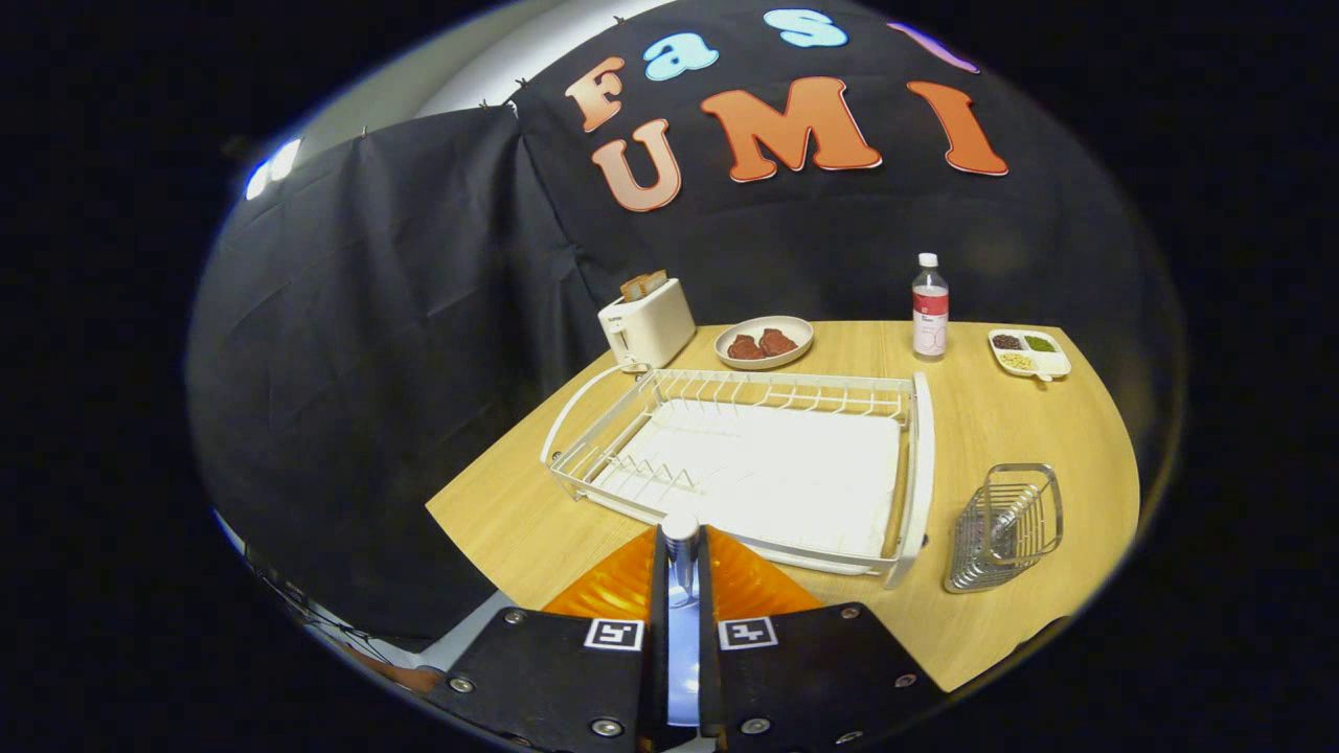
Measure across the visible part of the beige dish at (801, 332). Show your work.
Real size ~ 19.6 cm
Opposite edges: (714, 350), (813, 336)
Apparent size = sqrt((813 - 714)**2 + (350 - 336)**2) = 100 px
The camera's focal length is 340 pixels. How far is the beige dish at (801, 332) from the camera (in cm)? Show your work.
Distance = focal length * real size / apparent size = 340 * 19.6 / 100 = 66.6 cm
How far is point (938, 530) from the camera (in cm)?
22.0
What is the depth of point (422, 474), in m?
0.743
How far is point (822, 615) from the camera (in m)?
0.064
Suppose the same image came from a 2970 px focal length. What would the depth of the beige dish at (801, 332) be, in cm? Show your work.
Distance = focal length * real size / apparent size = 2970 * 19.6 / 100 = 582.1 cm
